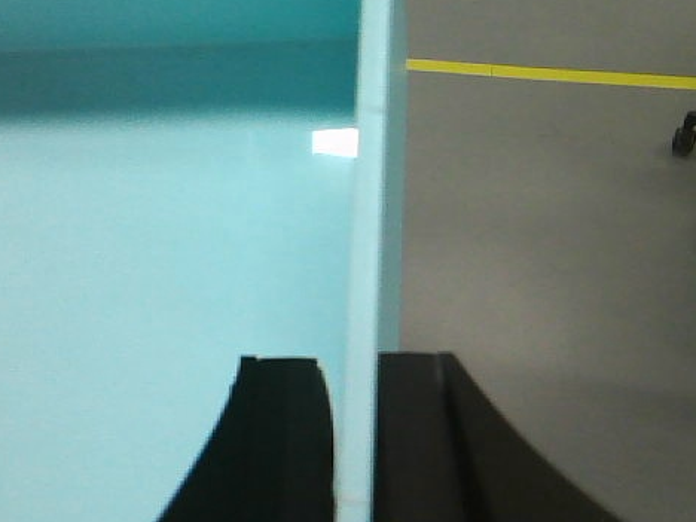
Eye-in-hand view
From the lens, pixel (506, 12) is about 214 cm away.
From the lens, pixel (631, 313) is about 148 cm away.
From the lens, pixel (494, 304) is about 151 cm away.
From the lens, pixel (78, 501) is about 21 cm away.
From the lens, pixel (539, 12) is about 212 cm away.
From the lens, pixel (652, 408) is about 137 cm away.
